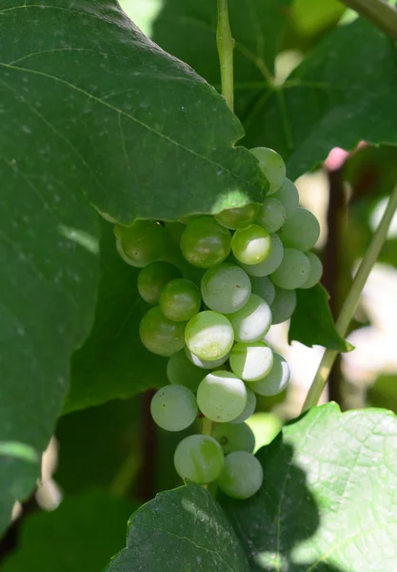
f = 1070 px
**What's the length of the vector from the grape leaf seen at (180, 536) to the single round grape seen at (222, 397)?
1) 1.0 inches 2) 1.8 inches**
2

**will need to grip the single round grape seen at (222, 397), how wide is it
1) 0.6 inches 2) 1.2 inches**
1

**Depth estimate for the grape leaf seen at (180, 536), please.
1) 38.1 inches 2) 22.6 inches 3) 64.0 inches 4) 13.5 inches**
4

